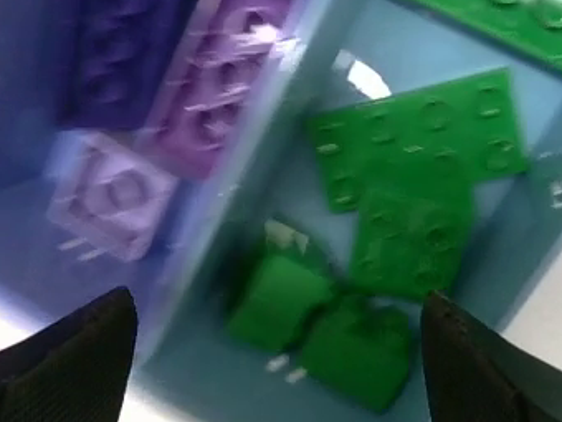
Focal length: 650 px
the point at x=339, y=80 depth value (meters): 0.21
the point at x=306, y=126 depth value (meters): 0.21
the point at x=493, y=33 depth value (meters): 0.19
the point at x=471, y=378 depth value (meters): 0.10
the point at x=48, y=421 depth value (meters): 0.10
